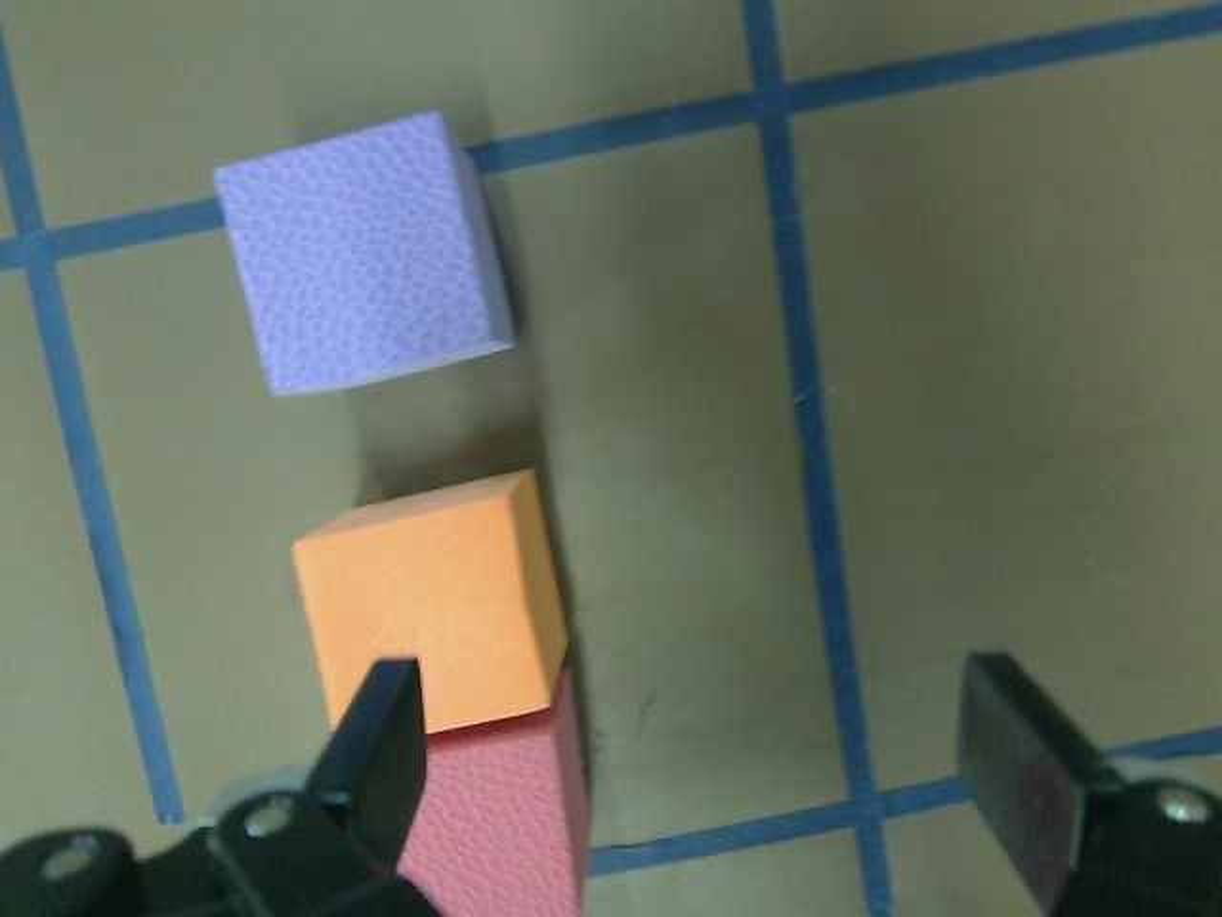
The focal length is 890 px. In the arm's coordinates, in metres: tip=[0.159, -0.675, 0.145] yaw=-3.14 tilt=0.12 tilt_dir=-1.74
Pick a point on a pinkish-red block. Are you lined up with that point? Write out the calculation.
Pinkish-red block: at (499, 845)
Spot straight below the gripper: (662, 533)
Gap right in the picture ≈ -0.049 m
Gap up in the picture ≈ -0.078 m
Picture right, in the arm's axes = (cos(yaw), sin(yaw)) = (cos(-3.14), sin(-3.14)) = (-1.000, -0.002)
Picture up, in the arm's axes = (-sin(yaw), cos(yaw)) = (0.002, -1.000)
Move = gap right * picture right + gap up * picture up = -0.049 * (-1.000, -0.002) + (-0.078) * (0.002, -1.000) = (0.049, 0.078) m
Target = tip + move = (0.159, -0.675) + (0.049, 0.078) = (0.208, -0.597) m
Length of the move = sqrt(0.049^2 + 0.078^2) = 0.092 m
Lined up (within 0.02 m)? 0.092 >= 0.02, so no
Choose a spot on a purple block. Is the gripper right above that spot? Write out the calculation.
Purple block: at (358, 230)
Spot straight below the gripper: (662, 533)
Gap right in the picture ≈ -0.078 m
Gap up in the picture ≈ 0.090 m
Picture right, in the arm's axes = (cos(yaw), sin(yaw)) = (cos(-3.14), sin(-3.14)) = (-1.000, -0.002)
Picture up, in the arm's axes = (-sin(yaw), cos(yaw)) = (0.002, -1.000)
Move = gap right * picture right + gap up * picture up = -0.078 * (-1.000, -0.002) + 0.090 * (0.002, -1.000) = (0.078, -0.090) m
Target = tip + move = (0.159, -0.675) + (0.078, -0.090) = (0.237, -0.765) m
Length of the move = sqrt(0.078^2 + (-0.090)^2) = 0.119 m
Lined up (within 0.02 m)? 0.119 >= 0.02, so no
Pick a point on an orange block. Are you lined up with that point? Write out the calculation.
Orange block: at (440, 577)
Spot straight below the gripper: (662, 533)
Gap right in the picture ≈ -0.062 m
Gap up in the picture ≈ 0.000 m
Picture right, in the arm's axes = (cos(yaw), sin(yaw)) = (cos(-3.14), sin(-3.14)) = (-1.000, -0.002)
Picture up, in the arm's axes = (-sin(yaw), cos(yaw)) = (0.002, -1.000)
Move = gap right * picture right + gap up * picture up = -0.062 * (-1.000, -0.002) + 0.000 * (0.002, -1.000) = (0.062, 0.000) m
Target = tip + move = (0.159, -0.675) + (0.062, 0.000) = (0.221, -0.675) m
Length of the move = sqrt(0.062^2 + 0.000^2) = 0.062 m
Lined up (within 0.02 m)? 0.062 >= 0.02, so no
